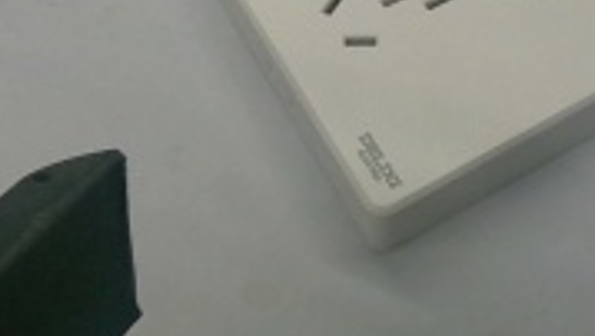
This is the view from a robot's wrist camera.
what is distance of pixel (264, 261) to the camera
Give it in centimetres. It's 18.2 centimetres away.
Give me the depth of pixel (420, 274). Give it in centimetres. I'd say 17.6 centimetres.
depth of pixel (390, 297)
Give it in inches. Its depth is about 6.9 inches.
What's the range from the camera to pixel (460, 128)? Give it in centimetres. Maybe 16.5 centimetres.
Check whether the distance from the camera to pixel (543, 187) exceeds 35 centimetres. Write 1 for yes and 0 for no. 0
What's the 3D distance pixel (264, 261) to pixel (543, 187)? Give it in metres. That's roughly 0.074 metres.
